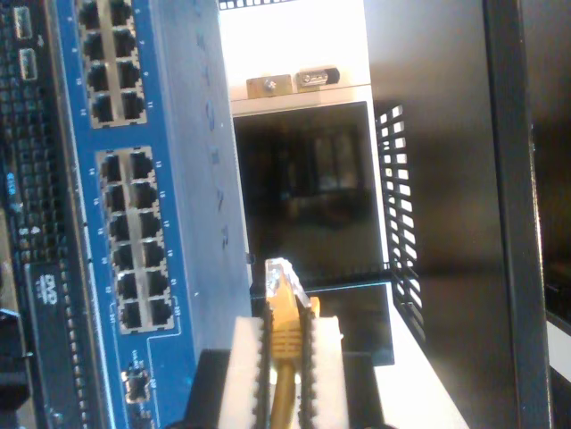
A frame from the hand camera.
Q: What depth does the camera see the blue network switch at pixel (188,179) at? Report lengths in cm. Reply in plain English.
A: The depth is 28.5 cm.
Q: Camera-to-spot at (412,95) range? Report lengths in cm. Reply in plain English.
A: The camera is 45.4 cm from the spot at (412,95).
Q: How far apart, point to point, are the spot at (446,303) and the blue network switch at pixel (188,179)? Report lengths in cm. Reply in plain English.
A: approx 22.3 cm
